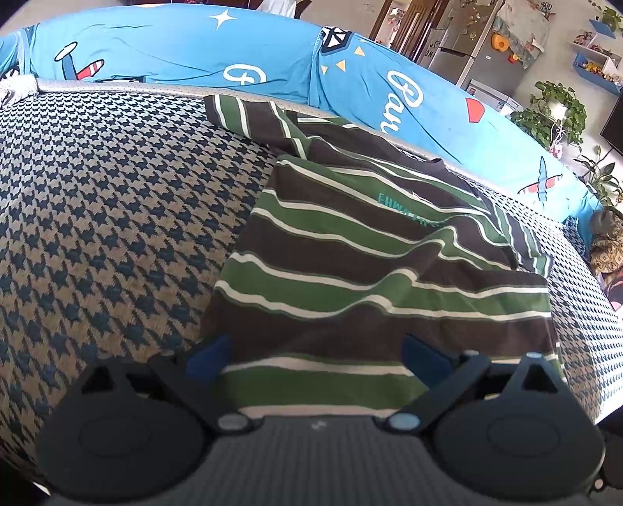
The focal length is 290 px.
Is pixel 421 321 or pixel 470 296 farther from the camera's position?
pixel 470 296

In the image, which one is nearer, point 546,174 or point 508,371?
point 508,371

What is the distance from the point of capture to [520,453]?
0.040 m

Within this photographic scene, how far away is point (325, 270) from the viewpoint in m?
0.224

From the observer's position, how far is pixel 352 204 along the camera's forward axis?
0.949 feet

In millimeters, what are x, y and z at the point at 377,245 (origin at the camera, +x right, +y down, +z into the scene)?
(55, -22, 265)

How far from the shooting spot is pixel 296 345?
15.9cm

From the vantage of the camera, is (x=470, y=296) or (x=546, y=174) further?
(x=546, y=174)

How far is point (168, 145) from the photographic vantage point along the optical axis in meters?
0.281

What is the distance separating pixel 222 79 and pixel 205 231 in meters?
0.366

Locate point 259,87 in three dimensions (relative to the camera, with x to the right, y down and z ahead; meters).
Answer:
(-0.103, -0.316, 0.429)

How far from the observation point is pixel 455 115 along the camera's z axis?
0.493 meters

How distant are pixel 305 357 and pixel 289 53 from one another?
0.492 m

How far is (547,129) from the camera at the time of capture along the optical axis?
4.154ft

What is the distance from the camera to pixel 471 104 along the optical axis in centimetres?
48.5

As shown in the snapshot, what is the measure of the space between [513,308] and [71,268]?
0.402m

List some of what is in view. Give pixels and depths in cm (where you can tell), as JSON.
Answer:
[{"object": "striped T-shirt", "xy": [374, 273]}, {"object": "blue printed cover", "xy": [187, 51], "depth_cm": 36.8}, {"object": "houndstooth sofa seat", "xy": [109, 218], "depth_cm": 19.1}, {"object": "sleeve", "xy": [249, 117], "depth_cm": 31.2}]

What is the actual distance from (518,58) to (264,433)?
2.894 metres
